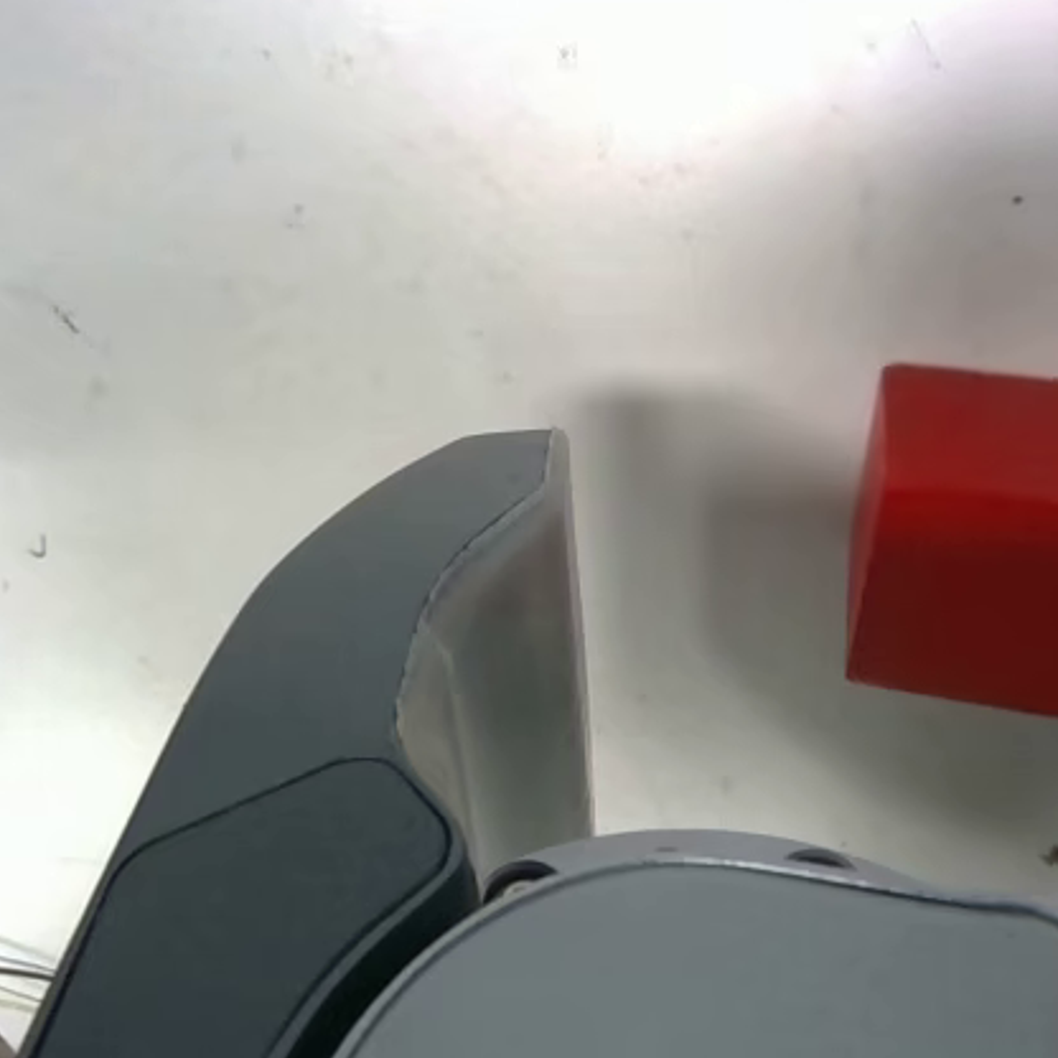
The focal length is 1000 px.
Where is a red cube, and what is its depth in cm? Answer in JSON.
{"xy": [1013, 540], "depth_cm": 14.2}
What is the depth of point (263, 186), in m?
0.185
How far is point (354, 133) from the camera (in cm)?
17.4
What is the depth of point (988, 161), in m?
0.150
